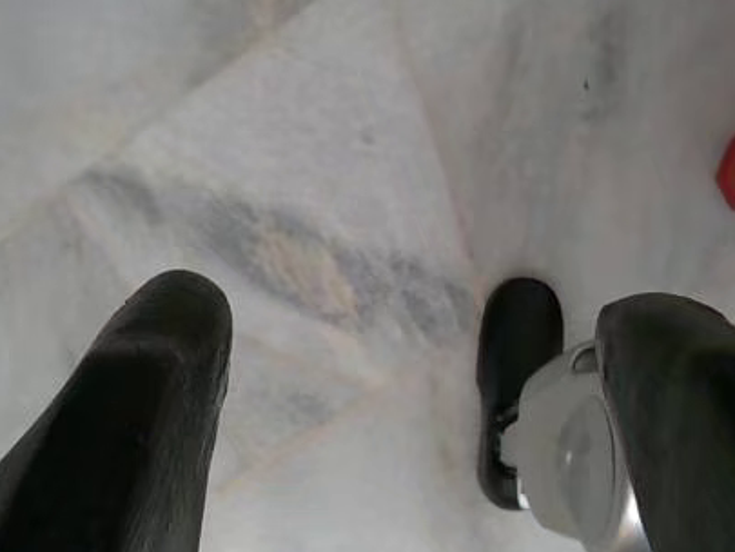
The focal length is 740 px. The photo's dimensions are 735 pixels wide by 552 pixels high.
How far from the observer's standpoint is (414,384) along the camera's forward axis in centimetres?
65.4

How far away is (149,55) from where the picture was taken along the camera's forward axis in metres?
0.685

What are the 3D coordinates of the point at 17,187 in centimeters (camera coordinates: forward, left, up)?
(70.0, 33.9, 8.5)

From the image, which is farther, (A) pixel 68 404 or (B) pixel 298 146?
(B) pixel 298 146

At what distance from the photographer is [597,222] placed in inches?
25.15

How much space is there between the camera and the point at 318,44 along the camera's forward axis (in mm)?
666

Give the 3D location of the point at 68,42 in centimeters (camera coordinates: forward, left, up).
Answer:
(69.5, 28.8, 22.4)

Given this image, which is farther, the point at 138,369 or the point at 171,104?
the point at 171,104

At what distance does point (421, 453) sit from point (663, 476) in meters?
0.585

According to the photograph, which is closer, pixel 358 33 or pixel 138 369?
pixel 138 369

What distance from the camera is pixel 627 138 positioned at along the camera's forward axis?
2.091ft

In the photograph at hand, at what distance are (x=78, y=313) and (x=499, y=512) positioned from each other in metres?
0.430

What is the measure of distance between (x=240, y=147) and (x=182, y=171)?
5.9 centimetres

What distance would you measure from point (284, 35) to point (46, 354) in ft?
1.234

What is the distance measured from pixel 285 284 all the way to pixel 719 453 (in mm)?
608

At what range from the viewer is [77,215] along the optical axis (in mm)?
693

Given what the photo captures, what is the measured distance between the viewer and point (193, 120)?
0.679 meters

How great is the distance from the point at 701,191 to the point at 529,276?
164 mm

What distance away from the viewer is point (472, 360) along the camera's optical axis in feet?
2.130

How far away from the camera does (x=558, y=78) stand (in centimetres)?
64.4

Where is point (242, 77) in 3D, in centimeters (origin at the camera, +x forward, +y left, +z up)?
(67.4, 11.7, 18.3)
